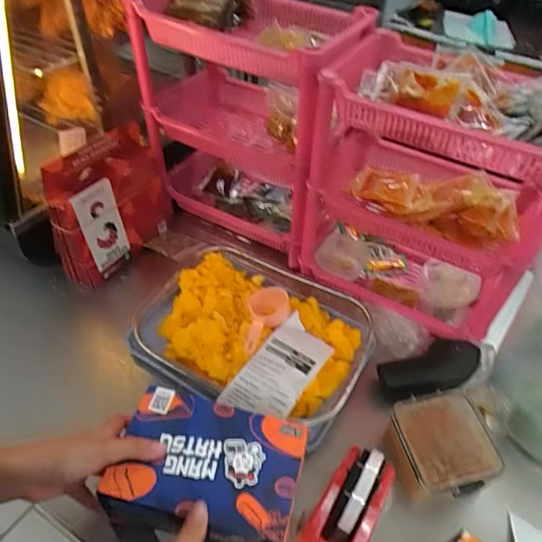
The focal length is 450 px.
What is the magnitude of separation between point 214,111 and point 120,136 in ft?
0.669

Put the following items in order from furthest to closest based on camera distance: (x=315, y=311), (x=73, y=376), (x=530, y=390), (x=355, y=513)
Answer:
(x=73, y=376), (x=315, y=311), (x=530, y=390), (x=355, y=513)

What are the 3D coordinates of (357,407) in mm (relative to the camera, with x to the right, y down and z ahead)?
(120, 187, 613)

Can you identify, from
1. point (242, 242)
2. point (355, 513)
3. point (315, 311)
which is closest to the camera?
point (355, 513)

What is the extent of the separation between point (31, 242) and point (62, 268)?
6.1cm

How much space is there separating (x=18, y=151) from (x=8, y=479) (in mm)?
383

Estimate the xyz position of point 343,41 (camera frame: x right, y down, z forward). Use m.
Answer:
(0.092, -0.288, 0.564)

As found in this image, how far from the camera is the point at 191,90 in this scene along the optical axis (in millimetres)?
838

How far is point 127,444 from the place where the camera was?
0.427m

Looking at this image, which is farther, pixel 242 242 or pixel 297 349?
pixel 242 242

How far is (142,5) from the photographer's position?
614 millimetres

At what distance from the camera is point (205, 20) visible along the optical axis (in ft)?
2.055

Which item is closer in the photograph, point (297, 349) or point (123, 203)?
point (297, 349)

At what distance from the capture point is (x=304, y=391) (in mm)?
560

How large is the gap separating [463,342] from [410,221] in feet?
0.586

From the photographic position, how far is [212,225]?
2.710 feet

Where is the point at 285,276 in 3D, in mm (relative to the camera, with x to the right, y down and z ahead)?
(23, 8, 684)

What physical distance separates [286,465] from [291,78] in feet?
1.426

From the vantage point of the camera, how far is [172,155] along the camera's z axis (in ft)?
2.678

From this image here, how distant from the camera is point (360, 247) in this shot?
30.22 inches

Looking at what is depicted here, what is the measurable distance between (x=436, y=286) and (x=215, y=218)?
39.8 centimetres

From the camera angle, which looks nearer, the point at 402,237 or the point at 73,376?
the point at 402,237

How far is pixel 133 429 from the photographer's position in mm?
451
